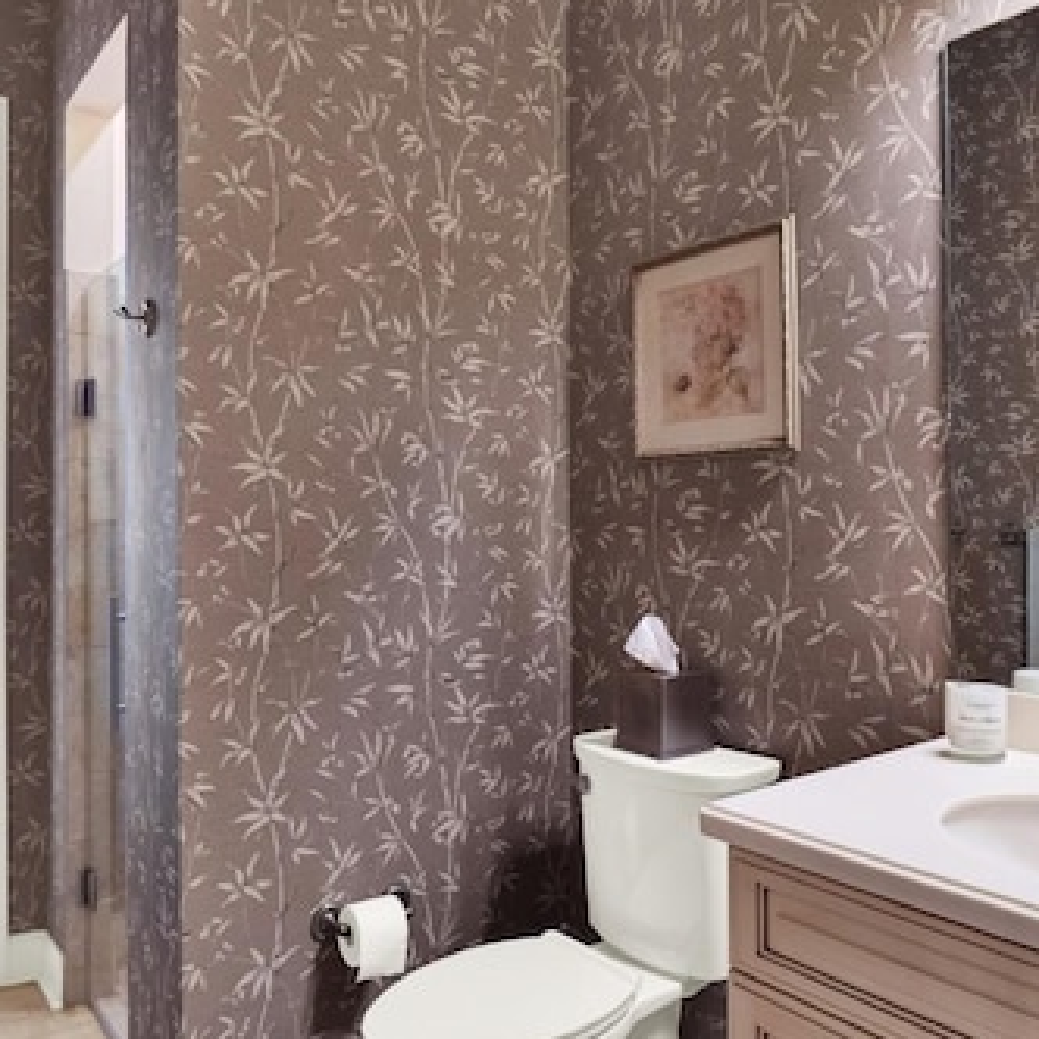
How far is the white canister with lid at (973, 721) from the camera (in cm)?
139.9
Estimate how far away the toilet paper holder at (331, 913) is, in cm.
183.2
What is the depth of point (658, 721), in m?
1.826
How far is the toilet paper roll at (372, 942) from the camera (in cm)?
177.7
